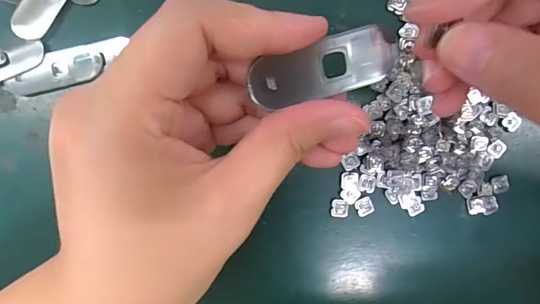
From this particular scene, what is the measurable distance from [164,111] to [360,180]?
15.2 cm

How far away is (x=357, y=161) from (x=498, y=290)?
0.147 m

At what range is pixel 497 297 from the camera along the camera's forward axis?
0.262 meters

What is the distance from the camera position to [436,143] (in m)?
0.218

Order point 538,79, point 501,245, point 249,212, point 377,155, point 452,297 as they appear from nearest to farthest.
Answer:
point 538,79
point 249,212
point 377,155
point 501,245
point 452,297

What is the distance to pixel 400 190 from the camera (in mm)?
222

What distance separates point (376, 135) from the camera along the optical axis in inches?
8.63

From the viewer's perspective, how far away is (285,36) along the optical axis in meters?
0.110

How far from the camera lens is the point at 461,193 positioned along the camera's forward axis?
226 millimetres

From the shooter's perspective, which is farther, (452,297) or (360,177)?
(452,297)

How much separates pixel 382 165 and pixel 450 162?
3.9cm

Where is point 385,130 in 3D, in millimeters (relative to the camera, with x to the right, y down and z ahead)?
(67, -13, 218)

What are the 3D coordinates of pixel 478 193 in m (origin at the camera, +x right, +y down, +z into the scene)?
(0.124, 0.025, 0.224)

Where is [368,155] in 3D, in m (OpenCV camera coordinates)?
(0.058, 0.002, 0.221)

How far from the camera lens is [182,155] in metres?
0.105

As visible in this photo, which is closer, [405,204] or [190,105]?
[190,105]

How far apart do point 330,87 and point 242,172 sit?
0.136 feet

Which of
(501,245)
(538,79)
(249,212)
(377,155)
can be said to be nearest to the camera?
(538,79)

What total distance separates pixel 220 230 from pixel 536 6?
0.120 m

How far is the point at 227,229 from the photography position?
0.375ft

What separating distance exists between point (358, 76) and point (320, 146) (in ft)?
0.095

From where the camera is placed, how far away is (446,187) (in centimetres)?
22.5

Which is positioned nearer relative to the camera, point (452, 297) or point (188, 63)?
point (188, 63)
